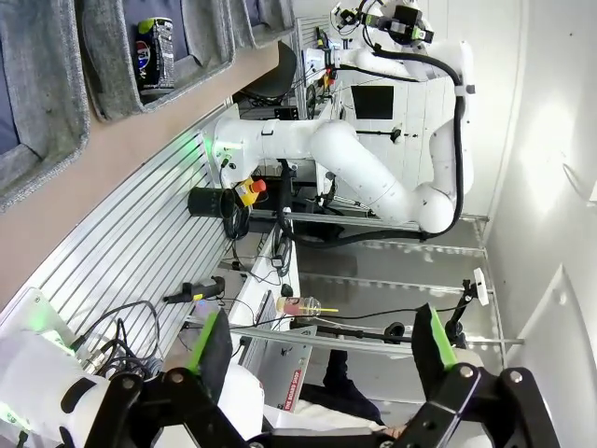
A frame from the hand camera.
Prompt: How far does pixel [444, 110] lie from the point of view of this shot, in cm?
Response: 315.2cm

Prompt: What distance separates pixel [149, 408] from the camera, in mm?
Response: 84mm

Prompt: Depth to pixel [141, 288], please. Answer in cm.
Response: 68.7cm

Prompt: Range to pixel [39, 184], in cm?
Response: 22.1cm

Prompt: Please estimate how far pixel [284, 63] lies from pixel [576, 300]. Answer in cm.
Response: 226.5cm

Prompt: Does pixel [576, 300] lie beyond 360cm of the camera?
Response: Nope

